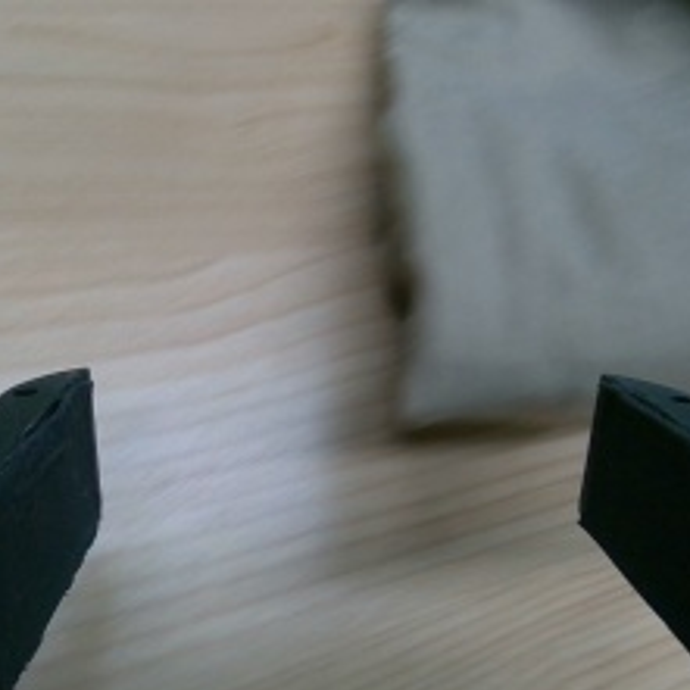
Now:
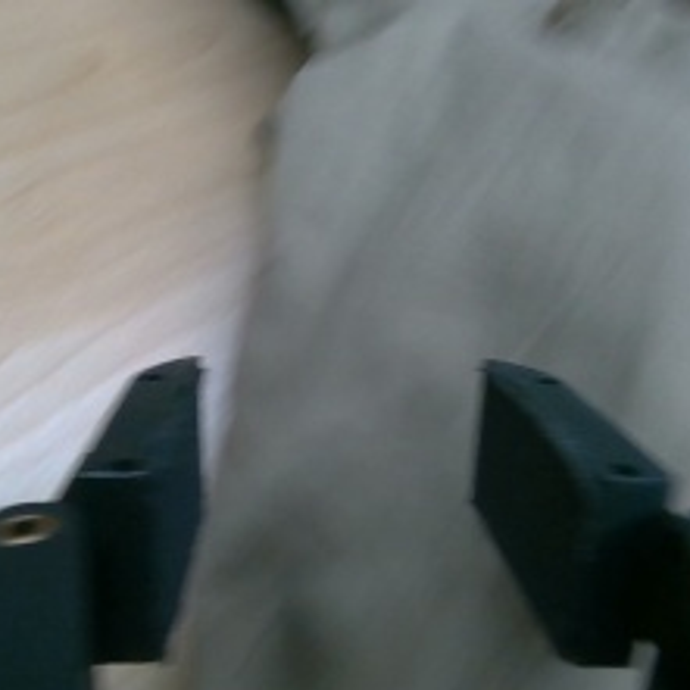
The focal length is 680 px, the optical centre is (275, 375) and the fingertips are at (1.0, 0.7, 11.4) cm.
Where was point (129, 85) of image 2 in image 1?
[358, 58]
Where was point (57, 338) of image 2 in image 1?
[272, 254]
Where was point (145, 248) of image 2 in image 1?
[365, 195]
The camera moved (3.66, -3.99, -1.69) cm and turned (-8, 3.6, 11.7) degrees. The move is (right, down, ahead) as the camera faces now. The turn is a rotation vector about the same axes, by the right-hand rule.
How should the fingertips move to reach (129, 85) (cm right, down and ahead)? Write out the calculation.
Match in image 1: (358, 58)
Lens distortion: small
Without the rotation = (358, 58) rotated by (8, -3.6, -11.7) degrees = (239, -72)
Disparity in y = -72 - 85 = -157 px
Pixels from centre = -72 - 375 = -447 px
Depth = (focal length × move down - pixels from centre × move ahead) / disparity = (680 × (-3.99) - (-447) × (-1.69)) / (-157) = (-2713.2 - 755.43) / (-157) = -3468.63 / (-157) = 22.1 cm
Right of the camera = (x - centre x) × depth / focal length = (129 - 275) × 22.1 / 680 = -4.7 cm
Down from the camera = (y - centre y) × depth / focal length = (85 - 375) × 22.1 / 680 = -9.4 cm
Offset = (right, down, depth) - fingertips = (-4.7, -9.4, 22.1) - (1.0, 0.7, 11.4) = (-5.7, -10.1, 10.7) cm
Between the fingers? no
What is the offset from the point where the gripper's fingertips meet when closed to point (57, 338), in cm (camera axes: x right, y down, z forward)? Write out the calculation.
Match in image 1: (272, 254)
Lens distortion: small
Without the rotation = (272, 254) rotated by (8, -3.6, -11.7) degrees = (193, 161)
Disparity in y = 161 - 338 = -177 px
Pixels from centre = 161 - 375 = -214 px
Depth = (focal length × move down - pixels from centre × move ahead) / disparity = (680 × (-3.99) - (-214) × (-1.69)) / (-177) = (-2713.2 - 361.66) / (-177) = -3074.86 / (-177) = 17.4 cm
Right of the camera = (x - centre x) × depth / focal length = (57 - 275) × 17.4 / 680 = -5.6 cm
Down from the camera = (y - centre y) × depth / focal length = (338 - 375) × 17.4 / 680 = -0.9 cm
Offset = (right, down, depth) - fingertips = (-5.6, -0.9, 17.4) - (1.0, 0.7, 11.4) = (-6.6, -1.6, 6.0) cm
Between the fingers? no
